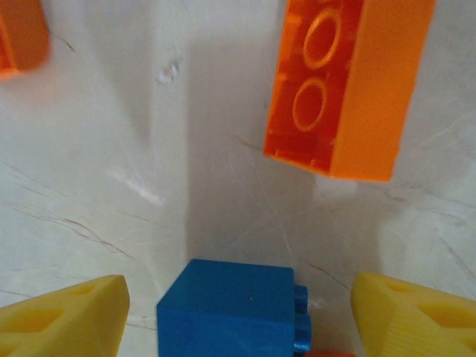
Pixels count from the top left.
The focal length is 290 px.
Prompt: If this photo were mirrored left-to-right, would the blue brick at pixel column 230, row 312 appear on the right or left of the larger orange-red brick at pixel column 349, row 89?
Response: right

Prompt: Between the larger orange-red brick at pixel column 349, row 89 and the blue brick at pixel column 230, row 312, which would min() with key set to pixel x return, the larger orange-red brick at pixel column 349, row 89 or the blue brick at pixel column 230, row 312?
Response: the blue brick

